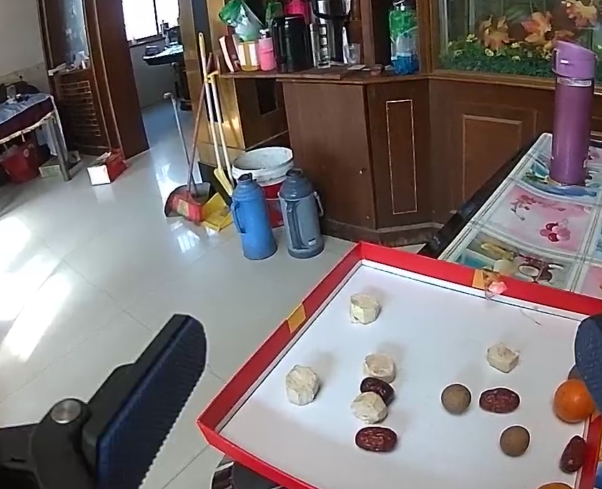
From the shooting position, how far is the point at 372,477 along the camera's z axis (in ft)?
0.88

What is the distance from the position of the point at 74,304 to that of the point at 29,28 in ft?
12.28

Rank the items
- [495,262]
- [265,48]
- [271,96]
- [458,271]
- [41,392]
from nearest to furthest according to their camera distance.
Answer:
[458,271]
[495,262]
[41,392]
[265,48]
[271,96]

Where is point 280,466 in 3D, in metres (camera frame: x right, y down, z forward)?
(-0.021, 0.157, 0.285)

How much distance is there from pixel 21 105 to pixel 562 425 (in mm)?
3851

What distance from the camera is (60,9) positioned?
3.57 meters

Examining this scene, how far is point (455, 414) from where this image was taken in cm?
30.0

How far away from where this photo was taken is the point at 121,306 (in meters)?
1.78

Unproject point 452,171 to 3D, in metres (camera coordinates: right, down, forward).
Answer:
(0.591, -0.284, 1.629)

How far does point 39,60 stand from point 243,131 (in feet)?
11.57

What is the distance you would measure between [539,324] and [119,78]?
145.29 inches

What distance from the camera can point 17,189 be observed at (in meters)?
3.32

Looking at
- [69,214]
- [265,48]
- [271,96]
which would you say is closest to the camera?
[265,48]

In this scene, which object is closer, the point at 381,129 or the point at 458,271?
the point at 458,271

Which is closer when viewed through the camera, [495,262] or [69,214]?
[495,262]

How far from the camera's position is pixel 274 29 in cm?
163.7

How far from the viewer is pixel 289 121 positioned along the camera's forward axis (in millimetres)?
1843

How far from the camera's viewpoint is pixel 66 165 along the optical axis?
3.31m

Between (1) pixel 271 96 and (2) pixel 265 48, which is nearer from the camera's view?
(2) pixel 265 48

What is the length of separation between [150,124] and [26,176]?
1468mm

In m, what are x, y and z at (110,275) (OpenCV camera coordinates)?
(-0.936, 0.168, 2.007)

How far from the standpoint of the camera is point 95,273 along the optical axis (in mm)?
2034

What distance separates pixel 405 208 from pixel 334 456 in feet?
5.20
